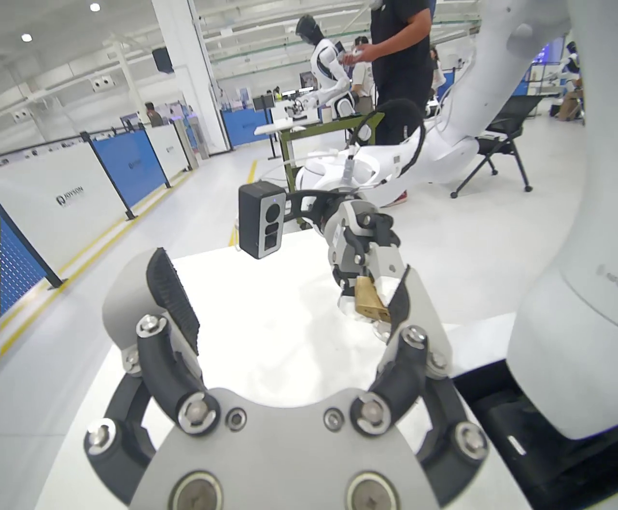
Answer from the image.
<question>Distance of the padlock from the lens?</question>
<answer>It's roughly 16.4 cm from the lens.</answer>
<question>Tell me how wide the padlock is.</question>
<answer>That'd be about 1.9 cm.</answer>
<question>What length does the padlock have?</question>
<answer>Best guess, 3.4 cm.</answer>
